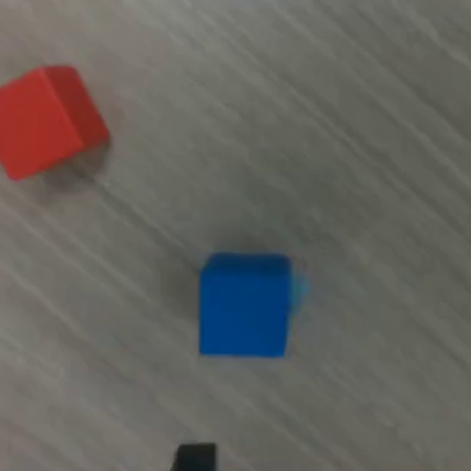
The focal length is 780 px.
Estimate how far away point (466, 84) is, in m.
0.240
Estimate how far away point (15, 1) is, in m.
0.244
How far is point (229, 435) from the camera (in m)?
0.263
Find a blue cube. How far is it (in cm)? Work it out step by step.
Position in the image: (245, 295)
Edges: (244, 355), (247, 254)
Size in pixels = sqrt((247 - 244)^2 + (355 - 254)^2) = 101 px
True size: about 3.2 cm
Depth = focal length * true size / size in pixels = 780 * 3.2 / 101 = 24.7 cm
